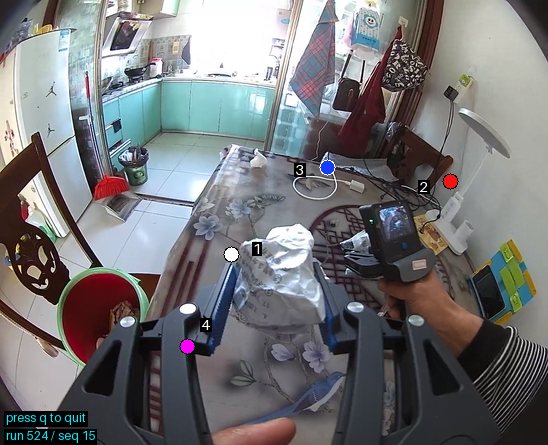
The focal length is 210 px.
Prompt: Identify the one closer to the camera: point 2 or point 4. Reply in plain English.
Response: Point 4 is closer to the camera.

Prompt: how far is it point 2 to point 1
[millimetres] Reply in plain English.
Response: Looks like 900 mm.

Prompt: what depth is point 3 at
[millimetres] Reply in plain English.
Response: 702 mm or so.

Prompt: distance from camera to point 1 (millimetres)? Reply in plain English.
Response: Estimated at 372 mm.

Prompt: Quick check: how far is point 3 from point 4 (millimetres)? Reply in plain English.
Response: Around 711 mm, point to point.

